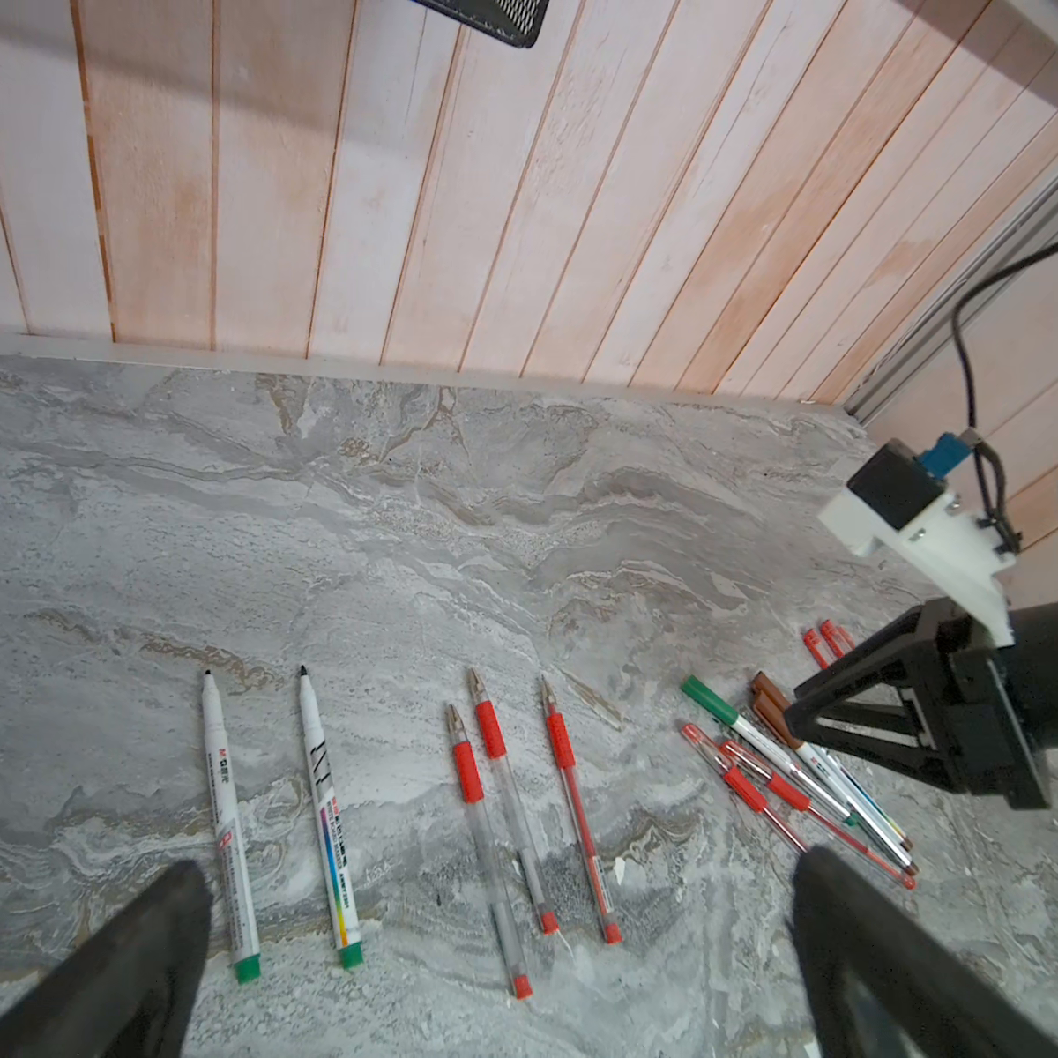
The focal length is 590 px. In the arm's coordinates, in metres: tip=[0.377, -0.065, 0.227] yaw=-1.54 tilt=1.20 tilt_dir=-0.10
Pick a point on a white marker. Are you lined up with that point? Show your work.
White marker: pixel (226, 809)
Spot straight below the gripper: (322, 1022)
Offset right in the image ≈ -0.058 m
Offset up in the image ≈ 0.071 m
Image right, in the arm's axes = (cos(yaw), sin(yaw)) = (cos(-1.54), sin(-1.54)) = (0.031, -1.000)
Image up, in the arm's axes = (-sin(yaw), cos(yaw)) = (1.000, 0.031)
Move = offset right · image right + offset up · image up = -0.058 · (0.031, -1.000) + 0.071 · (1.000, 0.031) = (0.069, 0.060) m
New position = tip + move = (0.377, -0.065) + (0.069, 0.060) = (0.446, -0.005) m
Length of the move = √(0.069² + 0.060²) = 0.091 m
Lined up (within 0.02 m)? 0.091 ≥ 0.02, so no
